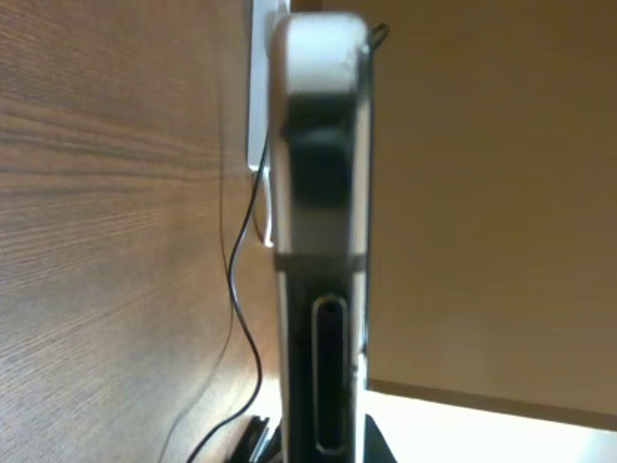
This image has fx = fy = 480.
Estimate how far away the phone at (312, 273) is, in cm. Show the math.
Actual size ≈ 1.1 cm
Opposite edges: (276, 273), (367, 273)
Apparent size = 367 − 276 = 91 px
Distance from the camera = focal length × actual size / apparent size = 480 × 1.1 / 91 = 5.8 cm
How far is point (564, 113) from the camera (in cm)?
79.8
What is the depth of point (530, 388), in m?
0.93
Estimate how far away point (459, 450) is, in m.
3.00
